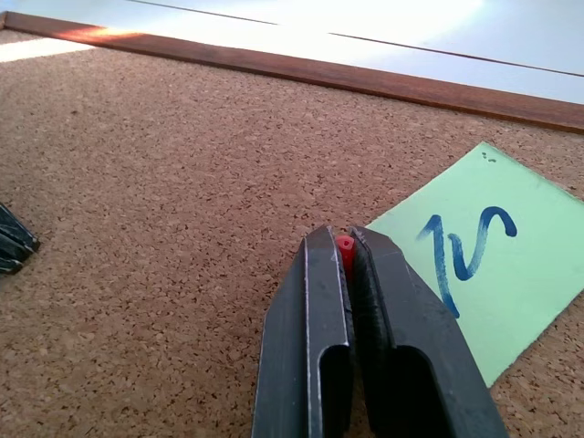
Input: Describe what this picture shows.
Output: Dark gripper fingers hold a small red object over a brown cork surface with a light green note marked in blue, a wooden strip along the far edge, and part of a black object at the left.
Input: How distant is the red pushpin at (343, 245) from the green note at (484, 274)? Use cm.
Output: approx 4.5 cm
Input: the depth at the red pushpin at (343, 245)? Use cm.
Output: I'd estimate 9.1 cm.
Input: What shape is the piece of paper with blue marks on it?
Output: Square or nearly square
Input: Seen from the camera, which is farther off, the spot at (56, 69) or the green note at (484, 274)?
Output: The spot at (56, 69) is further away.
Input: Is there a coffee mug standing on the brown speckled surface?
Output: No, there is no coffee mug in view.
